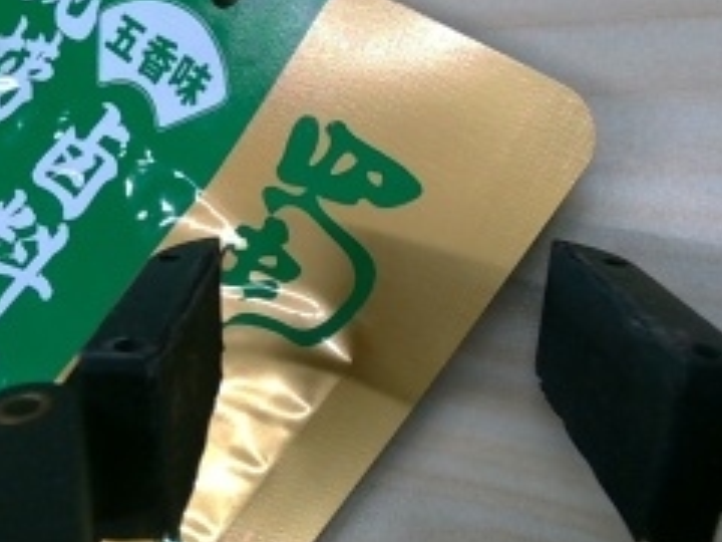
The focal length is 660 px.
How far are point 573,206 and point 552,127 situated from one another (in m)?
0.014

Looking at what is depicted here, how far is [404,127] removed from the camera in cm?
12.0

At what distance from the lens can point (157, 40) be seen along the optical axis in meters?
0.138

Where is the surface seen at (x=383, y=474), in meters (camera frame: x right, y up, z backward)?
(0.004, -0.036, -0.118)

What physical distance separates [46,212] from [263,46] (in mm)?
59

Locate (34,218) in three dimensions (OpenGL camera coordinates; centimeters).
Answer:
(-7.2, 1.2, -13.9)

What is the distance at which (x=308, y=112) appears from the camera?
0.126 metres

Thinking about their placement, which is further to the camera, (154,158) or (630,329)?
(154,158)

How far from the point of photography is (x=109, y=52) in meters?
0.142

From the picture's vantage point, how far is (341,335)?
118mm

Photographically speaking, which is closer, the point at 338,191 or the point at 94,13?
the point at 338,191

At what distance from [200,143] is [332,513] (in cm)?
7.5

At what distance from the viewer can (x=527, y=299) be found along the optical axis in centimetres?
11.8

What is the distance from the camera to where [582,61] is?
119mm

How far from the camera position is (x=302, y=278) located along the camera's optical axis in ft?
0.399

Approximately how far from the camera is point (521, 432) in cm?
11.4

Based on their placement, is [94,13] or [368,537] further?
[94,13]

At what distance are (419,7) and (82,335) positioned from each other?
3.75 inches

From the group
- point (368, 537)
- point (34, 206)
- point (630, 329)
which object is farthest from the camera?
point (34, 206)

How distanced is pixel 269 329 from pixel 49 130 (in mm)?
72

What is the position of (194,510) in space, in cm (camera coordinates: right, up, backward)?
(-3.1, -4.4, -12.0)

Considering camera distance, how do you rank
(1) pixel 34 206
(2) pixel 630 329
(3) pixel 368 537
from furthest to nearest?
1. (1) pixel 34 206
2. (3) pixel 368 537
3. (2) pixel 630 329
